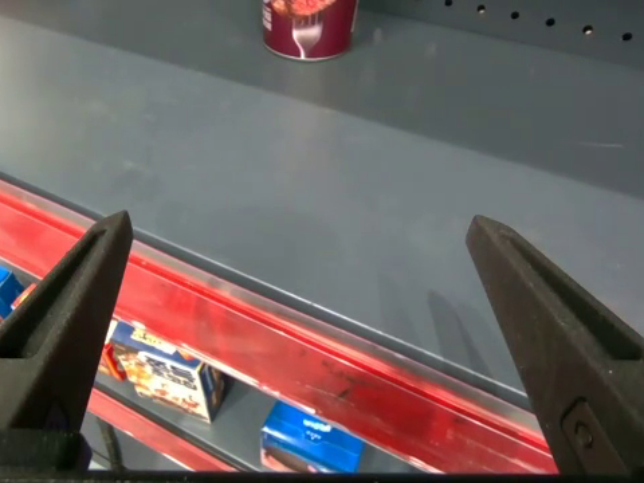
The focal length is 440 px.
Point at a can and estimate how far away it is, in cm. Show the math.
Pixel: (307, 26)
Edges: (263, 30), (352, 30)
Apparent size = 352 - 263 = 89 px
True size ≈ 6.1 cm
Distance from the camera = focal length · true size / apparent size = 440 · 6.1 / 89 = 30.2 cm
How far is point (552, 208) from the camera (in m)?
0.211
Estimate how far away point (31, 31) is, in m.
0.318
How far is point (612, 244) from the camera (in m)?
0.197
